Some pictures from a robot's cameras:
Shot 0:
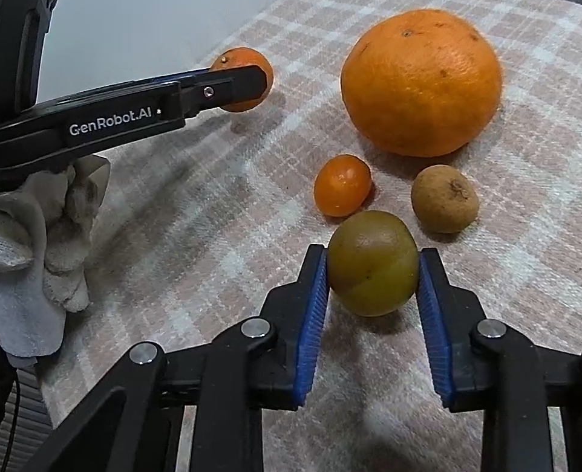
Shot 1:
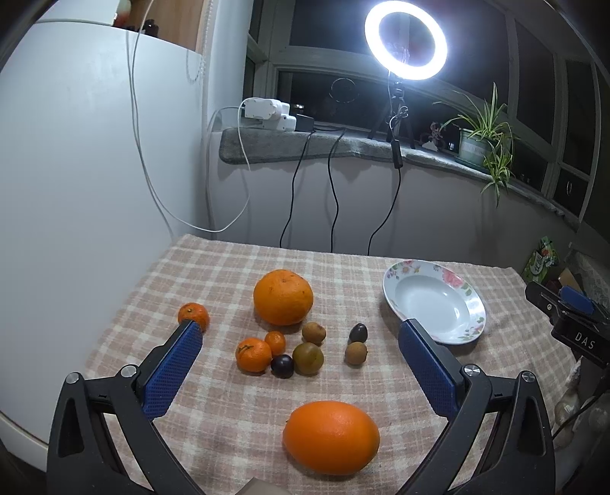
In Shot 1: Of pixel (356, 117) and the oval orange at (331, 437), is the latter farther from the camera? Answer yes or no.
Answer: No.
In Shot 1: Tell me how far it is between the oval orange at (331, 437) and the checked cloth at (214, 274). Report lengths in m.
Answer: The distance is about 0.292 m.
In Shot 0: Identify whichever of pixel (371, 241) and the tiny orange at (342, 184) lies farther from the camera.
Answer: I think the tiny orange at (342, 184).
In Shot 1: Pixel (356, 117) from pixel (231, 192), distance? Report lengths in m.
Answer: 0.951 m
